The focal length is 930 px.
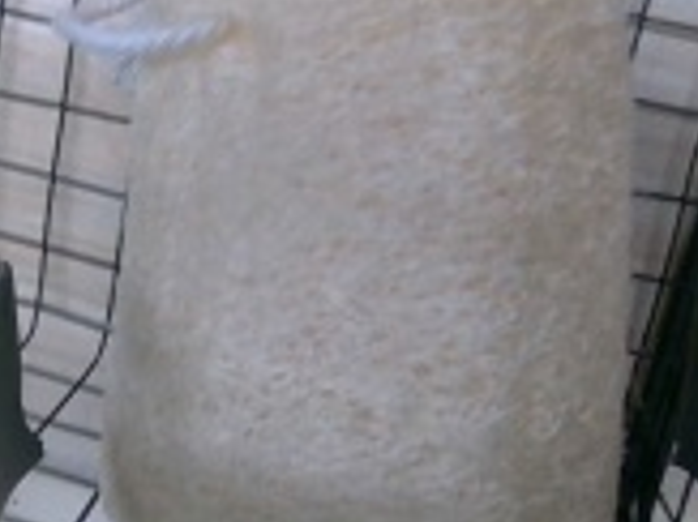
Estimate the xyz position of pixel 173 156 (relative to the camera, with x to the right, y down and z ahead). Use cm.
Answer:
(-2.0, -1.2, 10.4)

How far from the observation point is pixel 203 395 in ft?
0.328

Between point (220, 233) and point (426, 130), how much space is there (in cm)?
2.4

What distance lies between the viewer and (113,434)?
0.356ft

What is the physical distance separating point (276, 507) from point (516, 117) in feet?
0.154

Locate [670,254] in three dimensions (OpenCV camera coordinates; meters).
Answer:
(0.051, -0.001, 0.154)

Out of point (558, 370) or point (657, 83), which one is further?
point (657, 83)

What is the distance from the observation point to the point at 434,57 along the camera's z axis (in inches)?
3.69

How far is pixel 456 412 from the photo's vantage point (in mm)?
96

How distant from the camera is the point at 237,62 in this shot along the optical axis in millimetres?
99

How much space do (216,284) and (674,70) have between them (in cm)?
8.7

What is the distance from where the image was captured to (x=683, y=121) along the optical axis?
0.494 ft

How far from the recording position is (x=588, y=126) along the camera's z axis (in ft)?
0.330

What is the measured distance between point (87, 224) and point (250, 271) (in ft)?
0.242

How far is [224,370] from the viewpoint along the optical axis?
99 millimetres

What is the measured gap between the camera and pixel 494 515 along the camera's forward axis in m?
0.098

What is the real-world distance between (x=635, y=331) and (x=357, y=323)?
0.078 metres

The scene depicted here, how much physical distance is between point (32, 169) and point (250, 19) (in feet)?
0.255

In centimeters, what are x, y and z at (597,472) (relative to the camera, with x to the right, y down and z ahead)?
(2.8, 2.4, 10.7)

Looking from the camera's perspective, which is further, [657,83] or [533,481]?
[657,83]

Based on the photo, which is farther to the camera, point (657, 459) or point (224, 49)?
point (657, 459)
